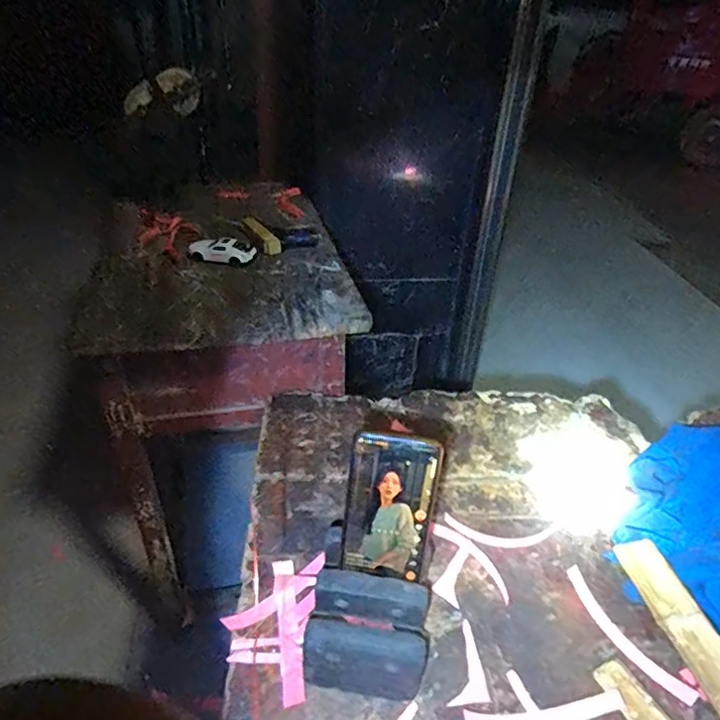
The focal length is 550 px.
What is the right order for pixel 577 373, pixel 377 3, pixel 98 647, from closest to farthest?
pixel 377 3 → pixel 98 647 → pixel 577 373

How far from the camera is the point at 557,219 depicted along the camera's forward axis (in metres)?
2.29

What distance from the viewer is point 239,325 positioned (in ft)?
2.38

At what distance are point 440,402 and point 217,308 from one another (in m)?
0.34

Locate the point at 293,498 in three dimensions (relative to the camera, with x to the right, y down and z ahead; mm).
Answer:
(-80, 165, 661)

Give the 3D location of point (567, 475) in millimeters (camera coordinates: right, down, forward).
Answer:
(264, 147, 705)

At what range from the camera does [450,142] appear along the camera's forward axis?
1.08 meters

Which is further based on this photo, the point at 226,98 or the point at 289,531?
the point at 226,98

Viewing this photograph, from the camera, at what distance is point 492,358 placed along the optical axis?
90.53 inches

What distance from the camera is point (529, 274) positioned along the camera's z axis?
225.5 cm

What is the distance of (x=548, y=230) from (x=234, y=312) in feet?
6.03

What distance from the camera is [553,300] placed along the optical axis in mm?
2261

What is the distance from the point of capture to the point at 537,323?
7.455ft

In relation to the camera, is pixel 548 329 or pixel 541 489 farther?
pixel 548 329

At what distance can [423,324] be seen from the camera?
1290 millimetres

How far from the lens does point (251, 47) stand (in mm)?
1011

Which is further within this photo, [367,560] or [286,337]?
[286,337]

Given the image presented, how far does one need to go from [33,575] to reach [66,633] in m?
0.15

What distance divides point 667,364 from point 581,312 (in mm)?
378

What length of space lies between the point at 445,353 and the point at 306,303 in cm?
62.6

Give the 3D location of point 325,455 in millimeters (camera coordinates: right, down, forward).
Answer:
(-44, 123, 711)

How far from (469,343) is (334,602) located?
0.89 metres

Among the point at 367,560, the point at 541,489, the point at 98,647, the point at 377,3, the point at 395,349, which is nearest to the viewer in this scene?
the point at 367,560
